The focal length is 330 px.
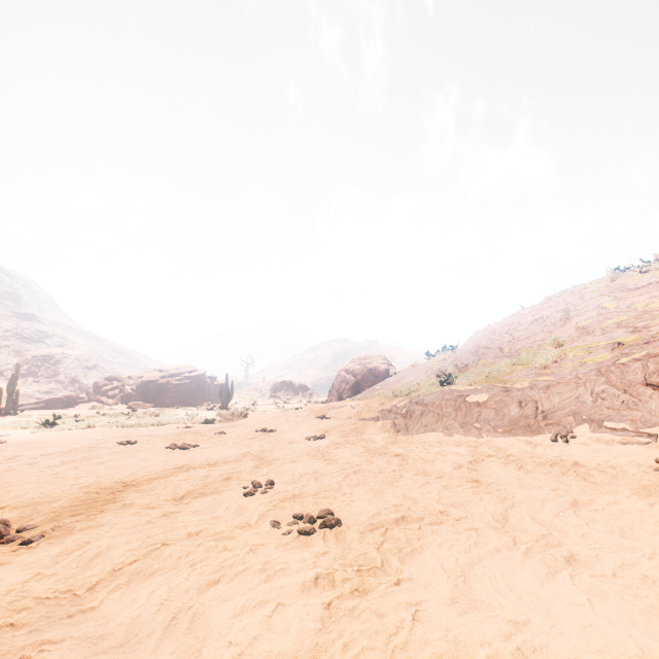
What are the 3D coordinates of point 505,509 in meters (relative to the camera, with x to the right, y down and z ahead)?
(1.88, 1.92, 3.52)

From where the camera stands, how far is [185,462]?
20.2ft

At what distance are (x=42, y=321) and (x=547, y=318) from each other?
95.7 metres

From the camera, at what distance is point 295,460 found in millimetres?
6113

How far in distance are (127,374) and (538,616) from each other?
82384 mm

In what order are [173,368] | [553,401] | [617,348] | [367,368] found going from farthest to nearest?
[173,368] → [367,368] → [617,348] → [553,401]

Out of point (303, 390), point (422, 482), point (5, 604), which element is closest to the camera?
point (5, 604)

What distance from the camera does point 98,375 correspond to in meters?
64.8

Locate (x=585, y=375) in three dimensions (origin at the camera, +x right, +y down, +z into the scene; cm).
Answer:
(547, 98, 704)

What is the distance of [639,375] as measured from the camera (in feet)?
20.1

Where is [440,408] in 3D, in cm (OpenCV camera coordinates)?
(293, 209, 873)

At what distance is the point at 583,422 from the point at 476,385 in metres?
2.90

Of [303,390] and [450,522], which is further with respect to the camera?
[303,390]

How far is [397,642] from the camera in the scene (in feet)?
5.53

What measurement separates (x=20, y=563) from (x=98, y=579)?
2.89ft

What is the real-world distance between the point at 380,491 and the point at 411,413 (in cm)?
537

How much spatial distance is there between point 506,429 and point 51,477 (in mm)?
8304

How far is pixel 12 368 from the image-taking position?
184 feet

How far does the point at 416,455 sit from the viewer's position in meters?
6.27

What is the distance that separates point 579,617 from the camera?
1.83m

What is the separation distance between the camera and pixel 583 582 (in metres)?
2.21

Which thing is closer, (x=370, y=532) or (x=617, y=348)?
(x=370, y=532)

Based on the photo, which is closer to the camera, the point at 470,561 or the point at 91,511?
the point at 470,561
